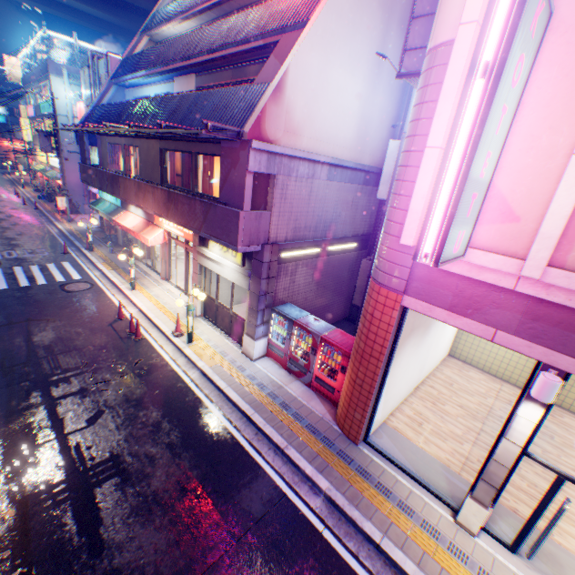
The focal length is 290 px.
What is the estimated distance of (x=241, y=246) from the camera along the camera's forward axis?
8.79 meters

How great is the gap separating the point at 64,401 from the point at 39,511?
312 cm

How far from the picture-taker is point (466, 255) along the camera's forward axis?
5196mm

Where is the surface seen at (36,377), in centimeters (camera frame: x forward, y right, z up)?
(897, -774, -277)

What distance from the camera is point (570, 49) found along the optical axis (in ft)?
13.2

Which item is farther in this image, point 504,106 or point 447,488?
point 447,488

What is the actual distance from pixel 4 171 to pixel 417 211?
78.7 metres

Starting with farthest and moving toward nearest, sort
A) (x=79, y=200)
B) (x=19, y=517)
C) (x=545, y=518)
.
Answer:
(x=79, y=200), (x=545, y=518), (x=19, y=517)

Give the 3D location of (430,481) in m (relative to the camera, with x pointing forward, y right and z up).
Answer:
(7.24, 3.55, -4.82)

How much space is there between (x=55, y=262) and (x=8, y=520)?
16.0 meters

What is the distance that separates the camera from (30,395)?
8306 mm

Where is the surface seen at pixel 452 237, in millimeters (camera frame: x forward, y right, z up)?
(4216, 2388, 730)

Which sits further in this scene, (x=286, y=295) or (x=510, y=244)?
(x=286, y=295)

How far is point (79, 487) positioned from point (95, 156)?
2437 centimetres

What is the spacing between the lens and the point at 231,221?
28.5ft

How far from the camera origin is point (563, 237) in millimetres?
4406

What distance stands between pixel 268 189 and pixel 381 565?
939 centimetres

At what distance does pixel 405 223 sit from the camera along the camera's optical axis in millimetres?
5695

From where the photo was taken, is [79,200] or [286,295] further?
[79,200]

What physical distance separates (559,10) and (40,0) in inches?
2586

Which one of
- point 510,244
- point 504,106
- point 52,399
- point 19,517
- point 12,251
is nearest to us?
point 504,106

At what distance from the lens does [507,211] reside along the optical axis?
190 inches

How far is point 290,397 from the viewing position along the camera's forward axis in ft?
30.6
